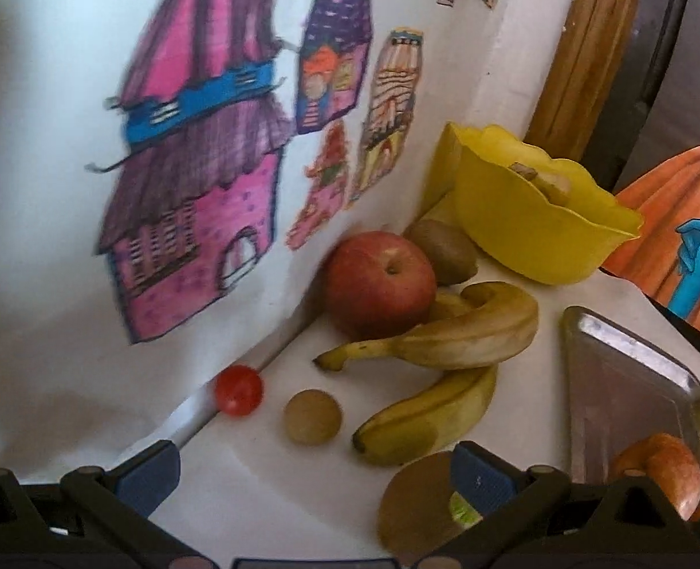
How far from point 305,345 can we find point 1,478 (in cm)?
20.1

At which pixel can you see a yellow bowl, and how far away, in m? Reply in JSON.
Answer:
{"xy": [537, 225], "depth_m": 0.341}

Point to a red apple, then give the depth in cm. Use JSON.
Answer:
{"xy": [380, 282], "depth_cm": 24.9}

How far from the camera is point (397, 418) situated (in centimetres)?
20.3

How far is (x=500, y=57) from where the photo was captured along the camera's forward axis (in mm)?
454

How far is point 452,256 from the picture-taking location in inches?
12.95

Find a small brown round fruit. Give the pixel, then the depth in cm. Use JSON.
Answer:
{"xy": [313, 417], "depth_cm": 19.7}

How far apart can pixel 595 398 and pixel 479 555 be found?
29.9 centimetres

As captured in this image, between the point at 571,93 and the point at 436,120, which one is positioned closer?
the point at 436,120

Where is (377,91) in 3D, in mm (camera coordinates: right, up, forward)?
(15, 100, 205)

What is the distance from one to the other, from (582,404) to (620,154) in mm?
575

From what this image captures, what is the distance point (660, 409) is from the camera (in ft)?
1.02

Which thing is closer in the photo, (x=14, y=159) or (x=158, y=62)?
(x=14, y=159)

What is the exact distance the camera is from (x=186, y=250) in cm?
13.0

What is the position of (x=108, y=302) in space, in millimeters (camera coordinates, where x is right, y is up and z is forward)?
(-68, -3, 107)

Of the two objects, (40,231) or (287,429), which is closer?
(40,231)

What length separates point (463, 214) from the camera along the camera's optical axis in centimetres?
41.1

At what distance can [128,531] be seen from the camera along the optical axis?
6.2cm

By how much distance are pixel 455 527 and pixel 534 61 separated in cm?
51.5

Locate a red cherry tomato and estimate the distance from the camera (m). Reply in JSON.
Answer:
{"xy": [239, 389], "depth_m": 0.195}

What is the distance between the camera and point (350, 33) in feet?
0.50
